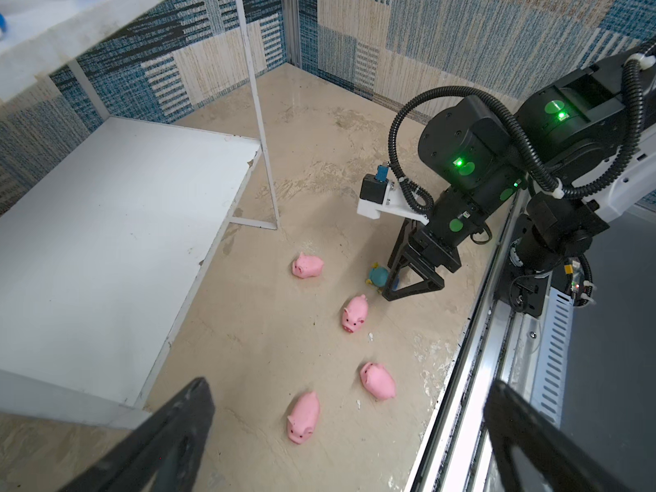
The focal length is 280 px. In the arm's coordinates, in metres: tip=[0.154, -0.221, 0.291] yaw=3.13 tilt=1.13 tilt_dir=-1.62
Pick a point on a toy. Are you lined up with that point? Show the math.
Toy: pixel (303, 419)
Going straight down, the gripper lands at: (333, 448)
Gap right in the image: about -0.034 m
Gap up in the image: about 0.024 m
Image right, in the arm's axes = (cos(yaw), sin(yaw)) = (cos(3.13), sin(3.13)) = (-1.000, 0.012)
Image up, in the arm's axes = (-sin(yaw), cos(yaw)) = (-0.012, -1.000)
Move = gap right * image right + gap up * image up = -0.034 * (-1.000, 0.012) + 0.024 * (-0.012, -1.000) = (0.034, -0.024) m
New position = tip + move = (0.154, -0.221) + (0.034, -0.024) = (0.188, -0.245) m
Distance to move = sqrt(0.034^2 + (-0.024)^2) = 0.042 m
Lined up (within 0.02 m)? 0.042 >= 0.02, so no
